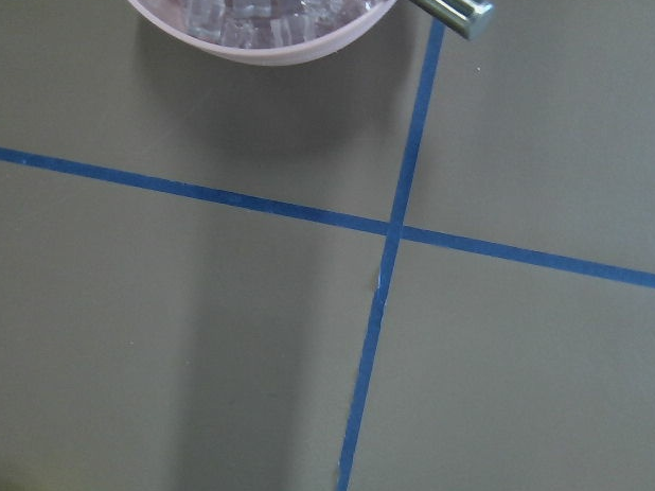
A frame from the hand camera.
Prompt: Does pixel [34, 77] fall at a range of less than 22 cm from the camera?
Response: no

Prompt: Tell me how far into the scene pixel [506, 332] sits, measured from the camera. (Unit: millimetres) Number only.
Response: 354

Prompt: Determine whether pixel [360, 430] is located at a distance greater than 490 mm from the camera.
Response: no

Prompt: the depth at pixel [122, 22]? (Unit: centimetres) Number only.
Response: 36.9

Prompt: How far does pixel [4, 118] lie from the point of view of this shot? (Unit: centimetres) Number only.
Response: 37.8

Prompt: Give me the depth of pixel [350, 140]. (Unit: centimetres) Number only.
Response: 35.8

